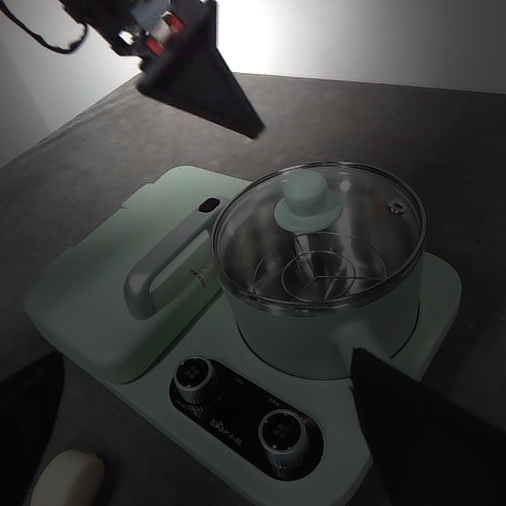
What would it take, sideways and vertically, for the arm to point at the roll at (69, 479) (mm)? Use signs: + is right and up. (-109, -232)
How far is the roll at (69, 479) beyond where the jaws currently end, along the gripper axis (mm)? 183
